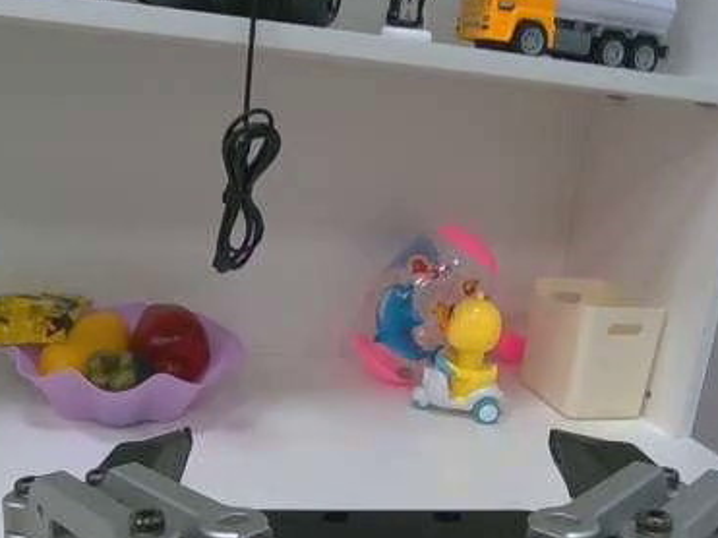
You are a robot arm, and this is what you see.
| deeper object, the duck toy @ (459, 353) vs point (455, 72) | the duck toy @ (459, 353) |
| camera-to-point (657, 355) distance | 784 millimetres |
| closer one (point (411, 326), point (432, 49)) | point (432, 49) |
